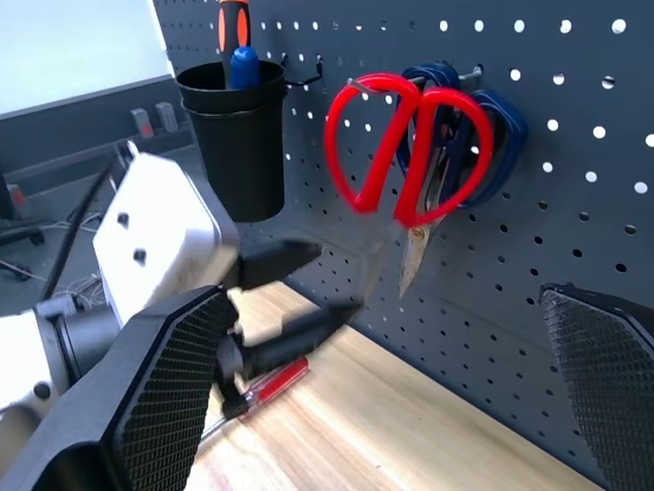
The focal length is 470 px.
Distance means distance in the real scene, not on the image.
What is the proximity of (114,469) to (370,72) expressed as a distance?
296mm

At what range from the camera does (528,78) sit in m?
0.23

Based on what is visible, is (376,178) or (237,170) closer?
(376,178)

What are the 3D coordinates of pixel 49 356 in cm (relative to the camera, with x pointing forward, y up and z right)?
(17.4, -4.2, -10.4)

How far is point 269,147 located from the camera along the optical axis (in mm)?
353

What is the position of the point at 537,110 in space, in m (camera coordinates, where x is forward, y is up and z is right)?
(0.235, 0.068, 0.107)

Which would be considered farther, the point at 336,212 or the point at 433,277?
the point at 336,212

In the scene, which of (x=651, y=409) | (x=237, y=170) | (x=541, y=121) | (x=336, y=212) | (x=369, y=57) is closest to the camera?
(x=651, y=409)

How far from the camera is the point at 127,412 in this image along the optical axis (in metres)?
0.06

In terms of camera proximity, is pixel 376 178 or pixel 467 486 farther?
pixel 467 486

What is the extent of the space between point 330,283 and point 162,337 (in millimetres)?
428

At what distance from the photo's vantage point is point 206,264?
0.16 meters

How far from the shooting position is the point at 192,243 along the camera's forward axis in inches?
6.04

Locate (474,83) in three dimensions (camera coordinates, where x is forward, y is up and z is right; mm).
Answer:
(254, 88, 81)

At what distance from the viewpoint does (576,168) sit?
0.765 ft

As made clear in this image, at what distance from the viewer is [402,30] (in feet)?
0.91

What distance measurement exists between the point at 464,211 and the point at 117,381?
0.27 metres

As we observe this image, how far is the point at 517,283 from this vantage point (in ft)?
0.97

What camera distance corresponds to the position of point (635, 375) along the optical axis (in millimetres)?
72

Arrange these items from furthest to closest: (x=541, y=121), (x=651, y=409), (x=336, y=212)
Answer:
(x=336, y=212)
(x=541, y=121)
(x=651, y=409)

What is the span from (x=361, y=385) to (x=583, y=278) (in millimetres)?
238

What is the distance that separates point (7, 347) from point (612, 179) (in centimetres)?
27.1

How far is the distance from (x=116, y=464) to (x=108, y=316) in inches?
5.84
